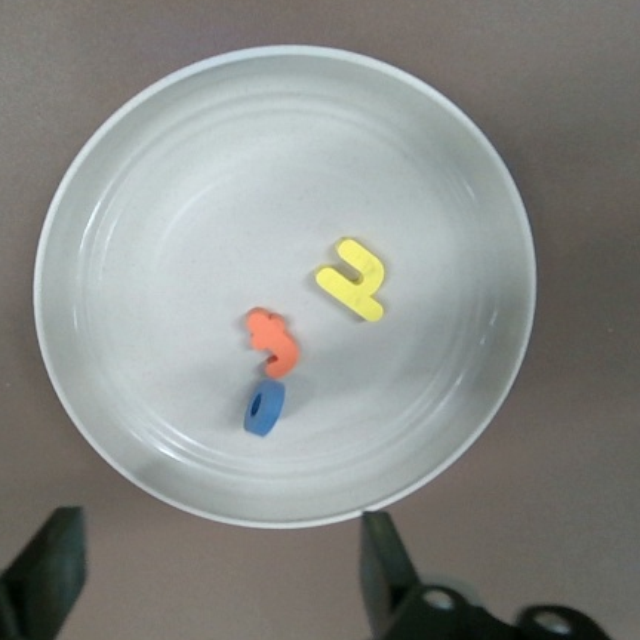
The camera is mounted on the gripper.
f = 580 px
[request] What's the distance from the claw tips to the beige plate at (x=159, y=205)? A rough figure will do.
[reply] 5 in
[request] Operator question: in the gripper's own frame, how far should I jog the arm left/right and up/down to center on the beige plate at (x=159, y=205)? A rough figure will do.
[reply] left: 1 in; up: 4 in
